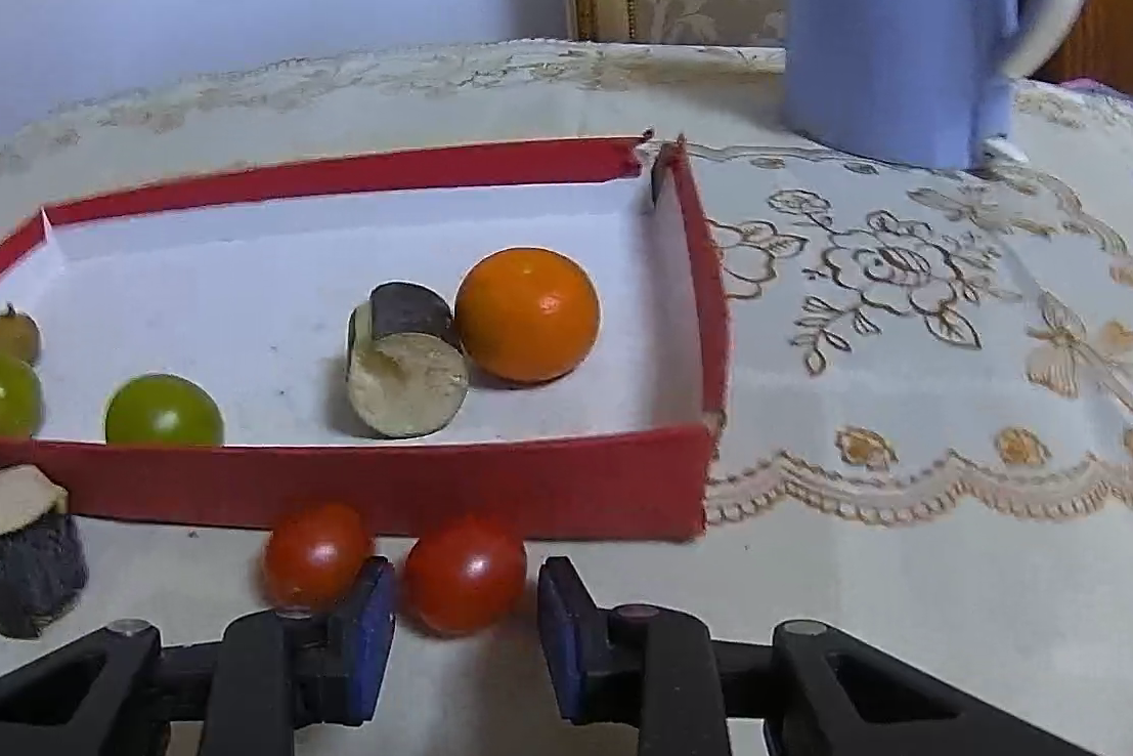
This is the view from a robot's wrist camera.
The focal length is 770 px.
Question: If pixels are streamed from the bottom row upward, does the small red tomato at (465, 572) arrive after the blue kettle?
Answer: no

Question: From the camera's view, to catch the blue kettle before it topples sideways into the small red tomato at (465, 572), put the support on its right or left side?
Answer: left

Question: If the image is revealed gradually from the bottom up, which of the blue kettle or the orange at (527, 308) appears last?
Answer: the blue kettle

Question: If y counts upward from the bottom of the image, does max(y of the orange at (527, 308), y of the small red tomato at (465, 572)) equal the y of the orange at (527, 308)?
Answer: yes

Question: A laser rangefinder at the camera fires one pulse that strikes both the orange at (527, 308) and the blue kettle. Does the reflection off the orange at (527, 308) come back later?
Answer: no

Question: Is it correct to say that the small red tomato at (465, 572) sits nearer to the camera than the blue kettle?
Answer: yes

